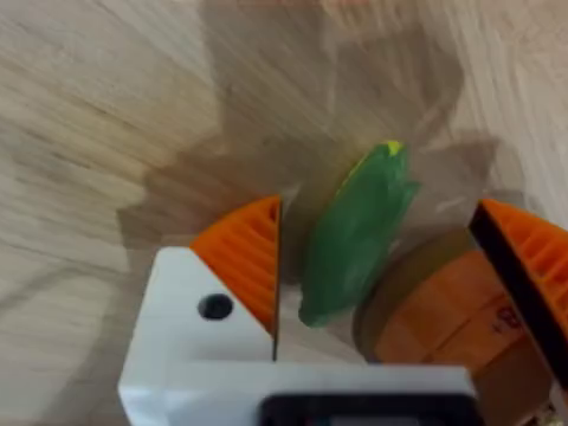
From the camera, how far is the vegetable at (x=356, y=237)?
I'd say 0.201m.
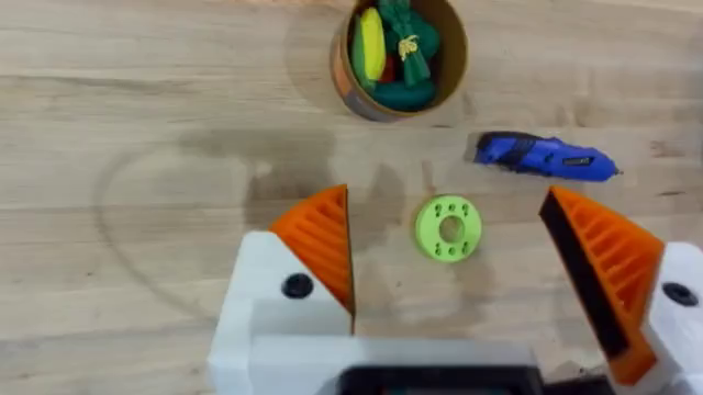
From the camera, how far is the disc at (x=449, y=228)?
I'd say 0.540m.
